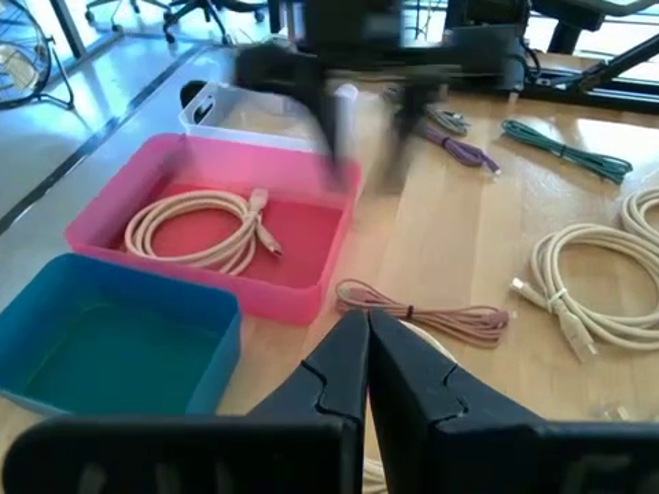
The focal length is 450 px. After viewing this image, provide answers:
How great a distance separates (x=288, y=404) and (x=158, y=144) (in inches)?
20.16

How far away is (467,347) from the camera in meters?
0.40

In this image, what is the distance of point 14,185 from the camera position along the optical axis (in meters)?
1.92

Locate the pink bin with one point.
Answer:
(207, 268)

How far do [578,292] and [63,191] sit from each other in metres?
2.04

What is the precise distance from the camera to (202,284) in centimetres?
36.7

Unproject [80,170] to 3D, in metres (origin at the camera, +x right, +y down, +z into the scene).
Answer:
(-1.138, -0.348, 1.997)

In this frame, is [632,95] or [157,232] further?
[632,95]

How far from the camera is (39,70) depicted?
2.24 meters

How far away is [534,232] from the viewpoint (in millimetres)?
502

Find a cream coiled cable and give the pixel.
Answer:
[201,229]

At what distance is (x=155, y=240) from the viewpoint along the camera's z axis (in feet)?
1.60

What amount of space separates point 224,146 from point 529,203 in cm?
36.7

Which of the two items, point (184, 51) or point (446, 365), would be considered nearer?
point (446, 365)

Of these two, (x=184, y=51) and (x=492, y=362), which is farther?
(x=184, y=51)

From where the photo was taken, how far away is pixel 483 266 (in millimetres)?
468

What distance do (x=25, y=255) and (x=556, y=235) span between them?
5.960 feet

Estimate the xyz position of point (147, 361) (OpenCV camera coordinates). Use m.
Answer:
(-0.162, 0.102, 0.390)

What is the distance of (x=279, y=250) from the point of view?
47.1 cm
